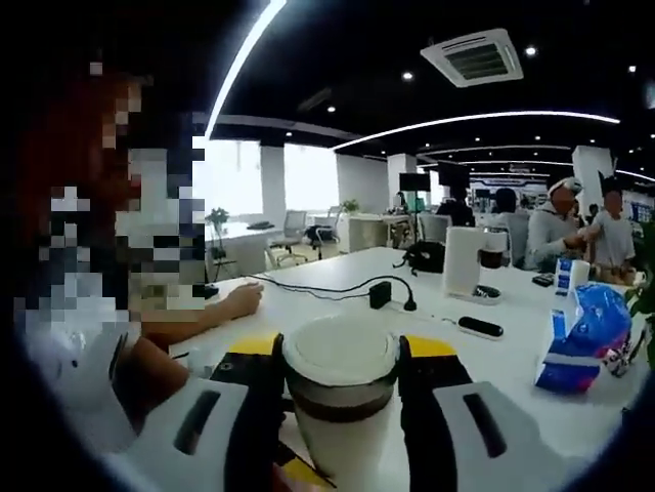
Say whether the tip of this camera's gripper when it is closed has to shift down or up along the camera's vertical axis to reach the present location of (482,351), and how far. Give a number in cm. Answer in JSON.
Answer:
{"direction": "down", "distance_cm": 17.0}

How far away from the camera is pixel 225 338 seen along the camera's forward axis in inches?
16.25

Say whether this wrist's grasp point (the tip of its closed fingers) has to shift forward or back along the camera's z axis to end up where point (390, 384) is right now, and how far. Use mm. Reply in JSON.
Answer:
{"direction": "back", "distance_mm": 47}

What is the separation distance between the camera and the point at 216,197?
4060 millimetres

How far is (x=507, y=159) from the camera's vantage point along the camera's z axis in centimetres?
456.4

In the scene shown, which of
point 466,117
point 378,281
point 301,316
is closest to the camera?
point 301,316

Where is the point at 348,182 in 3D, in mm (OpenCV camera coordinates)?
(275, -1670, 6029)

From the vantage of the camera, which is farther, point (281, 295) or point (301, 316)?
point (281, 295)

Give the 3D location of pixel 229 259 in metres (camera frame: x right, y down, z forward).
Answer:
(-1.526, 0.258, 2.745)

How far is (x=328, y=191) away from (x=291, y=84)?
3.431 m

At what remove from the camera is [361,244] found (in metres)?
4.216

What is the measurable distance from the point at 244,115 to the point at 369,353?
15.441 feet

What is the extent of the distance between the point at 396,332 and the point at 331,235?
9.410 ft

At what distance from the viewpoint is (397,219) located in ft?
12.841

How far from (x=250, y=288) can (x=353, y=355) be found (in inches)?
21.32

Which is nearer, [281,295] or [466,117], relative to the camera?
[281,295]

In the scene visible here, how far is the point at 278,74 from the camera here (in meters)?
2.426

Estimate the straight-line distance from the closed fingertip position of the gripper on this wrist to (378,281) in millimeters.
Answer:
676

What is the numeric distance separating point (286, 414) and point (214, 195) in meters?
4.756

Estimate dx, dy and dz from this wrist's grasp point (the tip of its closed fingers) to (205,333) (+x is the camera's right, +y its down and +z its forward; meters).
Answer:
(-0.336, 0.169, 0.289)

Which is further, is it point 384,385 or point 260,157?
point 260,157

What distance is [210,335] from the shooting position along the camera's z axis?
0.414 m

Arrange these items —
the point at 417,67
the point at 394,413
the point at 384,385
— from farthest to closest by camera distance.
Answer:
1. the point at 417,67
2. the point at 394,413
3. the point at 384,385

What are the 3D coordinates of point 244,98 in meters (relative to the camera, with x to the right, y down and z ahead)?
(-1.677, -2.519, 2.944)

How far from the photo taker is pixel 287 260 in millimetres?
3492

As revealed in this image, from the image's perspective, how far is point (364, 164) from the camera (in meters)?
6.181

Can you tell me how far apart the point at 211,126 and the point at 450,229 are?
168.46 inches
